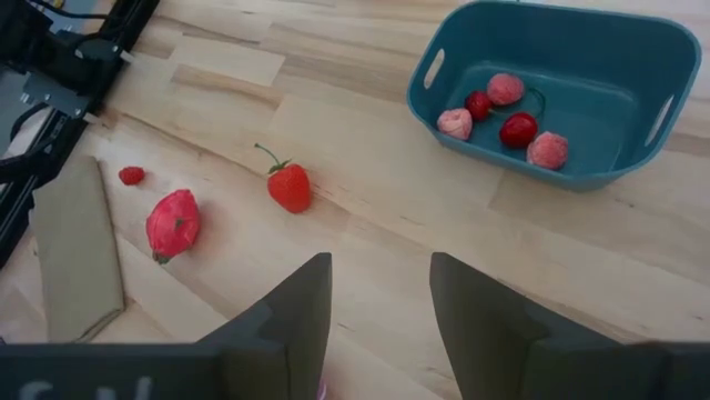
Looking at this image, if the gripper moves 8 centimetres forward, will the fingertips travel beyond the tiny red cherry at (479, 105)? Reply YES or NO.
NO
Pretend the robot grabs the teal tupperware and brings it to the tiny red cherry. Does the gripper carry it left or right in the frame?
left
For moving the teal tupperware to the small red fruit at (518, 131), state the direction in the image: up or down.
down
Is the small red fruit at (518, 131) positioned left of the gripper? Reply YES or NO.
NO
